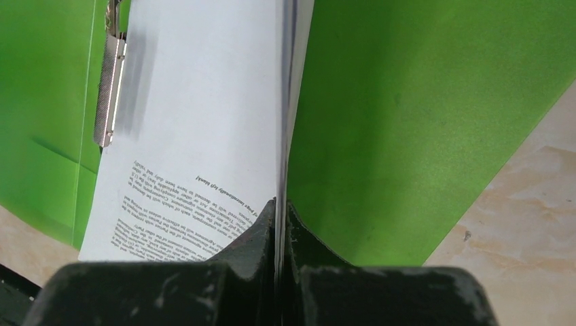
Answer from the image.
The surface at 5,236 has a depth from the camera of 30 centimetres.
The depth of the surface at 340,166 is 17 centimetres.
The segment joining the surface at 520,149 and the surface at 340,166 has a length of 9 centimetres.
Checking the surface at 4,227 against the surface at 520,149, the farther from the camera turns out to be the surface at 4,227.
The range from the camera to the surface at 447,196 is 15 centimetres.
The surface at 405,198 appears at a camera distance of 16 centimetres.
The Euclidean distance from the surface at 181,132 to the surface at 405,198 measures 14 centimetres.
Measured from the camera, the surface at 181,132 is 19 centimetres away.
